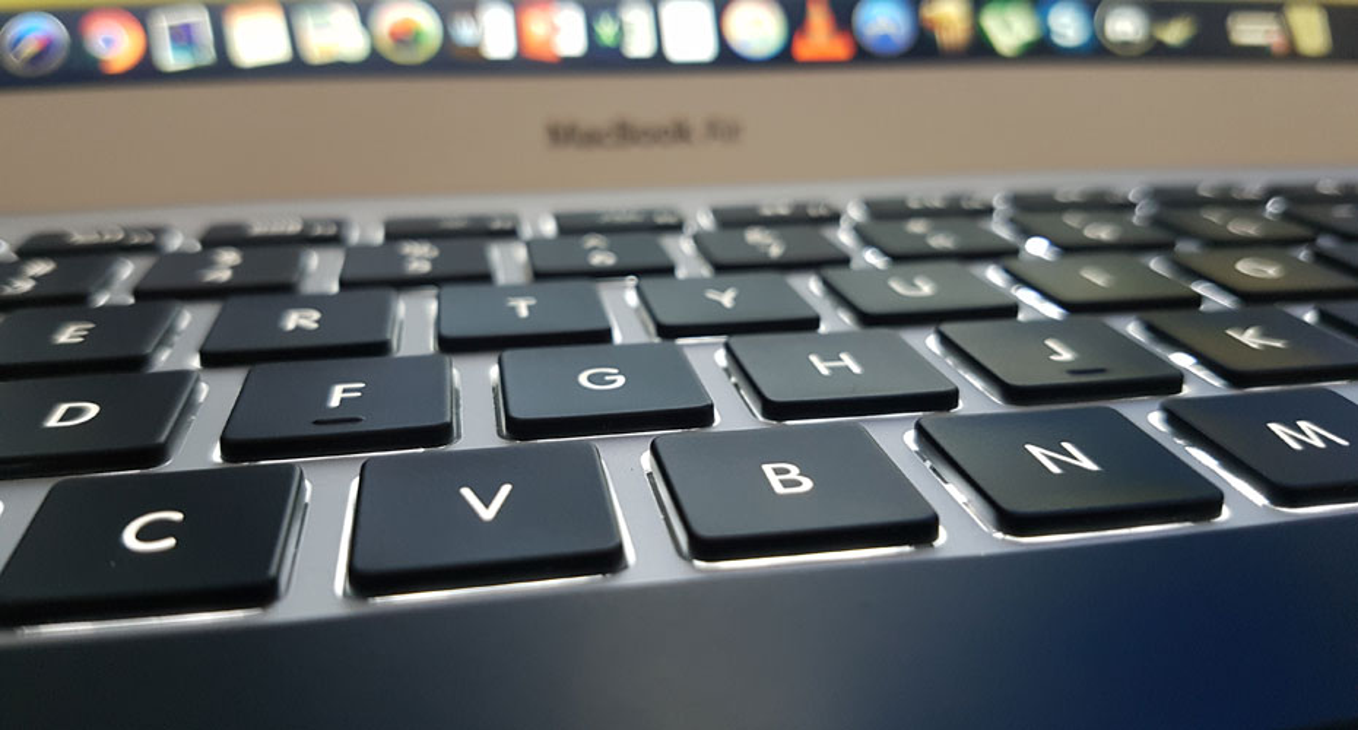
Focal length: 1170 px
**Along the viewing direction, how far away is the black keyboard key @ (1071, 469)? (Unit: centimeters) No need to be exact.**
8cm

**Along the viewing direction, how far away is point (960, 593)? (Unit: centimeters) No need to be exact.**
7cm

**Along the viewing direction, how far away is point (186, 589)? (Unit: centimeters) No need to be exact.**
7cm

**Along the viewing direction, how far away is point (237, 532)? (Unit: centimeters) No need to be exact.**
7cm

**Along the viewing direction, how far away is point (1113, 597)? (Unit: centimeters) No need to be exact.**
7cm

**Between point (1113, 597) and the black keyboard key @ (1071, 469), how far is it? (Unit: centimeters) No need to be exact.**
1cm

